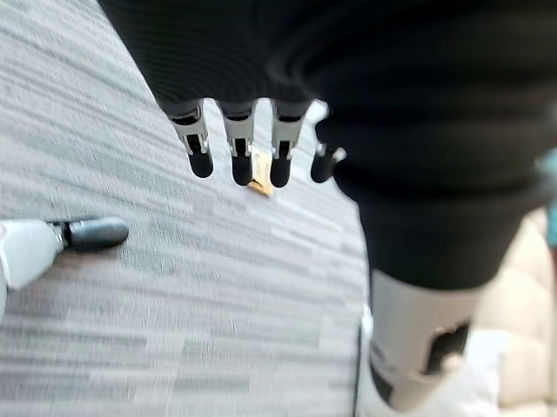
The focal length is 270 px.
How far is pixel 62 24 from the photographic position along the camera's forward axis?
0.509m

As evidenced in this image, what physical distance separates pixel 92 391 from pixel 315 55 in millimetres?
670

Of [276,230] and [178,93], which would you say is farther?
[276,230]

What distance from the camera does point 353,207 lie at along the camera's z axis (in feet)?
3.159

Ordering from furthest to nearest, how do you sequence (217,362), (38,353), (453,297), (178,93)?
1. (217,362)
2. (38,353)
3. (178,93)
4. (453,297)

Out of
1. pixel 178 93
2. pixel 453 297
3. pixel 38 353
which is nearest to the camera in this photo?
pixel 453 297

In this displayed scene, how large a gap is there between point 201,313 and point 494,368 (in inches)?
32.29

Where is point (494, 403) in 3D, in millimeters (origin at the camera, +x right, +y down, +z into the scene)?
(579, 491, 746)

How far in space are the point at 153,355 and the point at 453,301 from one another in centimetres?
63.9

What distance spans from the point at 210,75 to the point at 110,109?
0.596 m

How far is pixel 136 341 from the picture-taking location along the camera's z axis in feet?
1.810

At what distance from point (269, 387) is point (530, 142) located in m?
0.812

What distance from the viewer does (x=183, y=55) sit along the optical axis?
0.076m

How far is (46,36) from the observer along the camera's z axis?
49.5cm

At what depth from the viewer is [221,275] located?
66.3 cm

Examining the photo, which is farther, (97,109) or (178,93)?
(97,109)

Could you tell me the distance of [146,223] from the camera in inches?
22.70

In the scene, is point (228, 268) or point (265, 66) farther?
point (228, 268)

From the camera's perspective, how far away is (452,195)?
60mm

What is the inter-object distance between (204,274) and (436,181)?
0.632 m

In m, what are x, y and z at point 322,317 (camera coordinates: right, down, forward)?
(0.120, 0.289, 0.852)

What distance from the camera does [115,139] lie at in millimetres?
551

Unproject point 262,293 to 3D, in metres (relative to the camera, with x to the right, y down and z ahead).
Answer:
(-0.058, 0.182, 0.727)
